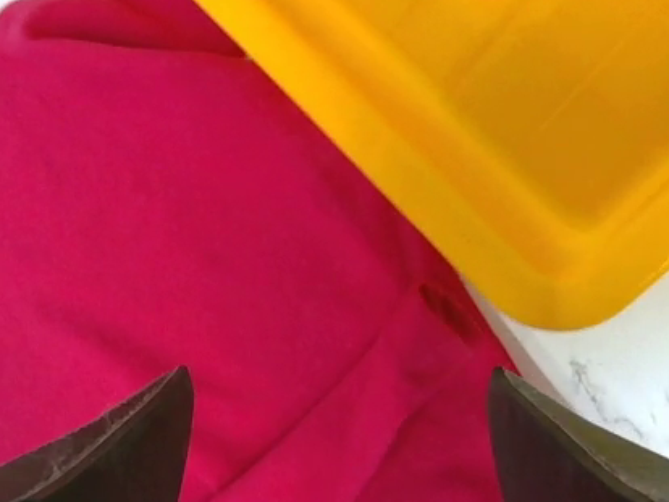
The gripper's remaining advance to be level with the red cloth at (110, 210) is 12 centimeters.
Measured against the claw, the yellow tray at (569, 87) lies right.
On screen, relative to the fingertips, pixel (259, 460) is lower.
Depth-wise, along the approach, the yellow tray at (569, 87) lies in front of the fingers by 8 centimeters.
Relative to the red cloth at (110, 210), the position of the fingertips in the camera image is lower.
